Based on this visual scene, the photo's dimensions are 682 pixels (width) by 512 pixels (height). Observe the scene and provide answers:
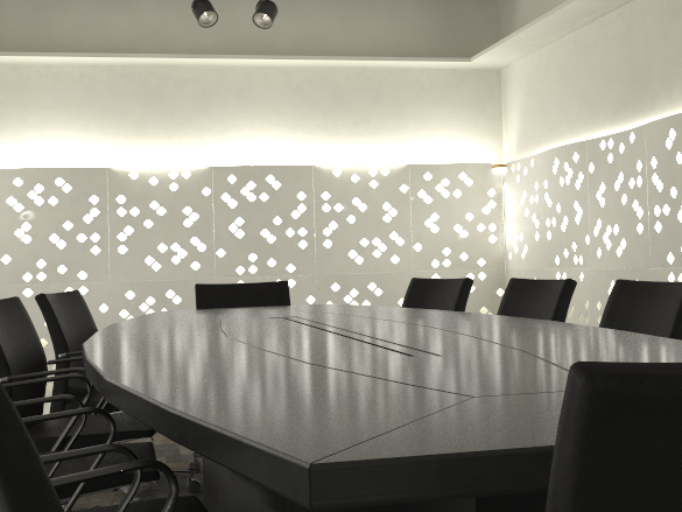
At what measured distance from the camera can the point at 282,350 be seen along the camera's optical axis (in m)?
2.11

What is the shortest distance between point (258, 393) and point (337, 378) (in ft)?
0.61

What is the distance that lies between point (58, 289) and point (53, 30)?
4.92 feet

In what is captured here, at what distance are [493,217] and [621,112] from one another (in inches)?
59.7

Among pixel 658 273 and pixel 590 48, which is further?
pixel 590 48

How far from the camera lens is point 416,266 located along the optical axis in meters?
6.27

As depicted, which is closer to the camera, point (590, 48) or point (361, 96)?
point (590, 48)

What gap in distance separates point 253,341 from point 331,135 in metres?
4.03

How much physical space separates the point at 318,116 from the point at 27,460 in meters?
5.44

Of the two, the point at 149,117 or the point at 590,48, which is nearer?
the point at 590,48

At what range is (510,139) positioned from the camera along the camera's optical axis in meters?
6.43

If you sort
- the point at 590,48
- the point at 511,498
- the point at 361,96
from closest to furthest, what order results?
the point at 511,498, the point at 590,48, the point at 361,96

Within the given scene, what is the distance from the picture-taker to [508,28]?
20.9ft

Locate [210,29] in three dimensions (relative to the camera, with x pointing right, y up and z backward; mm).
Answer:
(-781, 1353, -6160)

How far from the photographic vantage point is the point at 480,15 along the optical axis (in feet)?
21.4

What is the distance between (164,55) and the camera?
5.87 metres

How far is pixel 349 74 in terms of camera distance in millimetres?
6336

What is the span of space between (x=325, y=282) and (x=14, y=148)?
1.95 metres

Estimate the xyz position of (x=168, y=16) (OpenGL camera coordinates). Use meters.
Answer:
(-1.02, 1.42, -6.11)

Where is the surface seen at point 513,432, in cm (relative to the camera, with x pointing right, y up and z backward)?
(17, -18, -104)

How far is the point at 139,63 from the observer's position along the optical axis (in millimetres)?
6008

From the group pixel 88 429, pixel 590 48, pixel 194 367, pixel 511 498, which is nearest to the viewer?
pixel 511 498

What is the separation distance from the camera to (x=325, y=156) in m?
6.30
